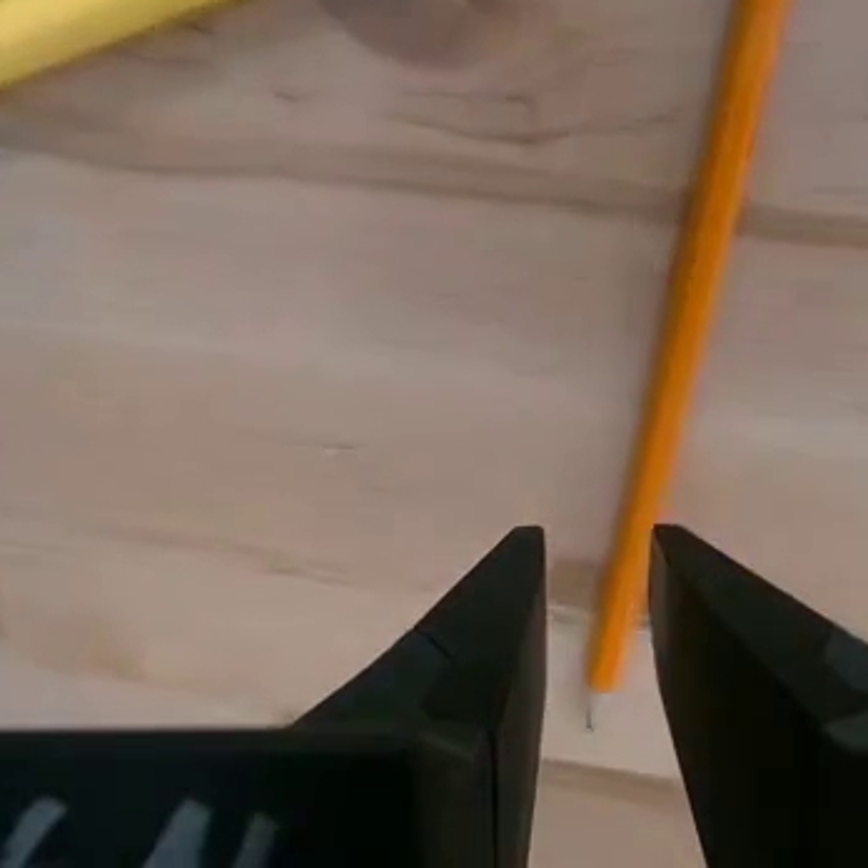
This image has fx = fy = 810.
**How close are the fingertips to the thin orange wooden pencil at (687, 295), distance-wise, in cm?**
Something like 6 centimetres.

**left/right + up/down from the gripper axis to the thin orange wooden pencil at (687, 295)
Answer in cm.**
Shift 2 centimetres right and 3 centimetres up.

